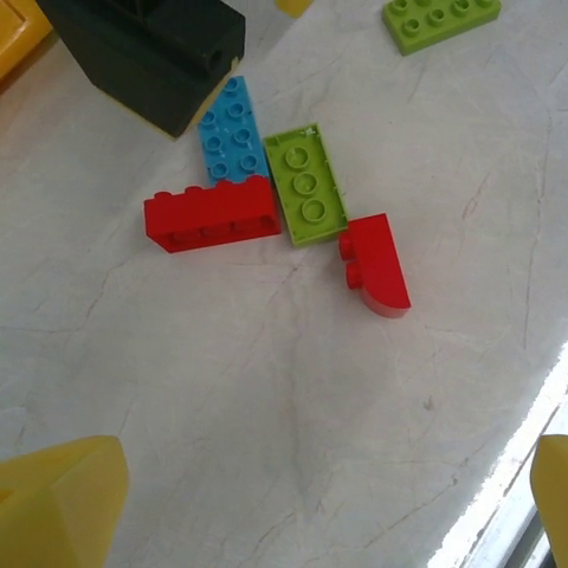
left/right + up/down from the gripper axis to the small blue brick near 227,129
left by 5.2 centimeters, up by 3.9 centimeters

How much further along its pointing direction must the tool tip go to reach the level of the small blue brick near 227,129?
19.2 centimeters

